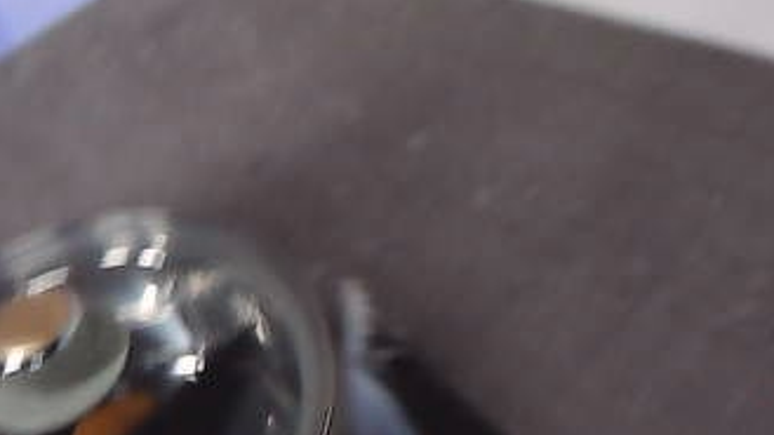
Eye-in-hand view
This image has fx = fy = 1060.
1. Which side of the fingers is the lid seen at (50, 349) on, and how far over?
Roughly 10.7 cm left.
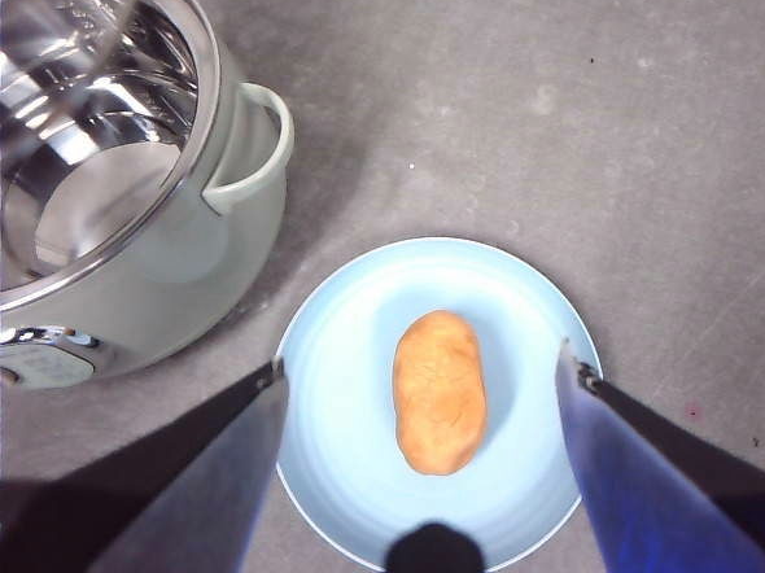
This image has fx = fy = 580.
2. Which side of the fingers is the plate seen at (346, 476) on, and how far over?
Roughly 4.6 cm left.
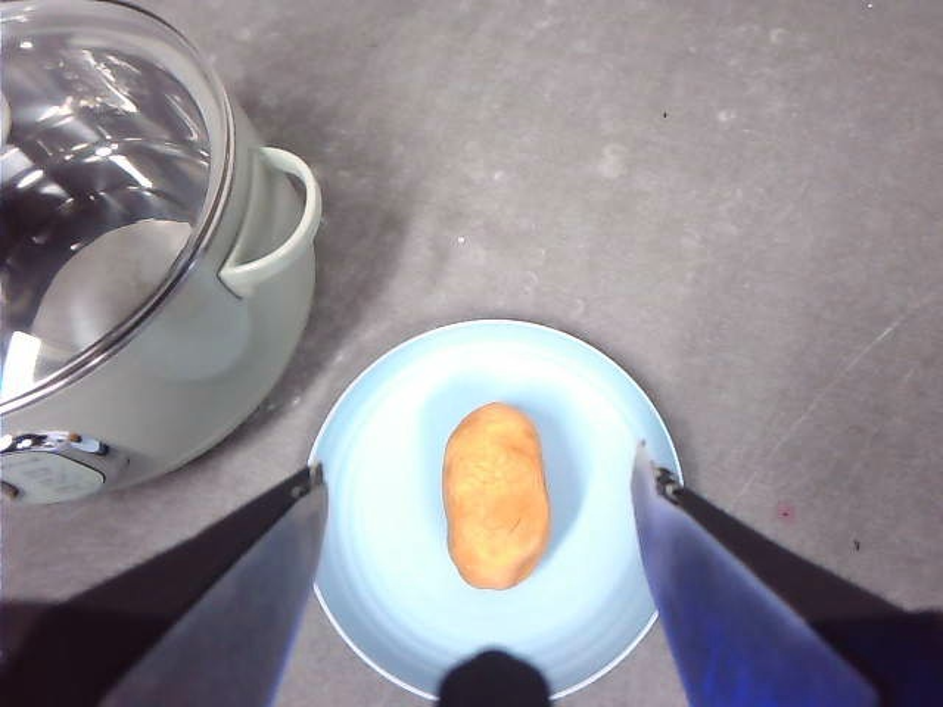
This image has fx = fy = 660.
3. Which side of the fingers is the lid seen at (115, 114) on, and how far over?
Roughly 21.2 cm left.
